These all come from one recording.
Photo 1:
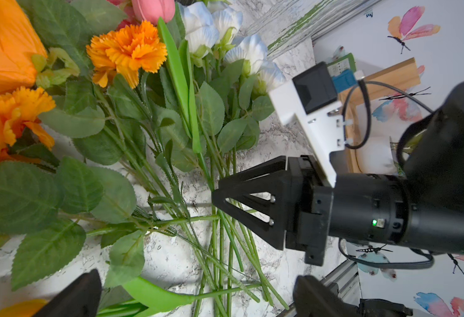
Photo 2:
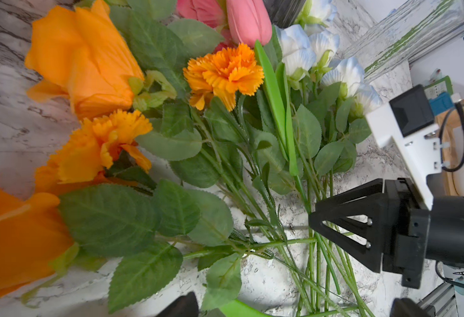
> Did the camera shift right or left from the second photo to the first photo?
right
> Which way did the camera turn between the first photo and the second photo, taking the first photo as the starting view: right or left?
left
